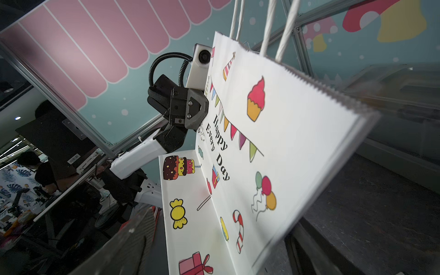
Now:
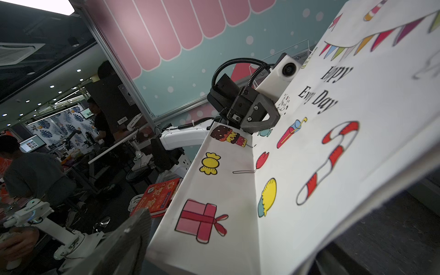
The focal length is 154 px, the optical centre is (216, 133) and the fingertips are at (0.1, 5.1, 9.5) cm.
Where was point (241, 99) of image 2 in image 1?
[175, 101]
